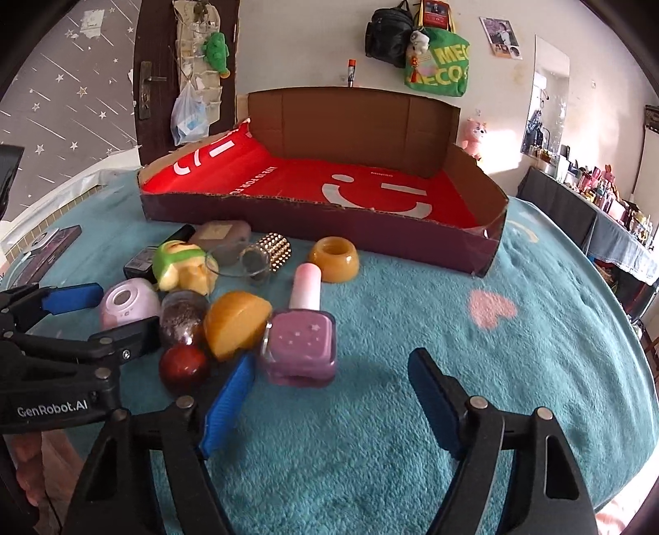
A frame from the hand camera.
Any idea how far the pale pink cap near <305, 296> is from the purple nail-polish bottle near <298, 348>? 3.8 cm.
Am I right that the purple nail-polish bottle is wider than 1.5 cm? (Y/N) Y.
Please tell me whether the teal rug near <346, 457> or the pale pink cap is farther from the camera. The pale pink cap.
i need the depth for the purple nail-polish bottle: 11.0 cm.
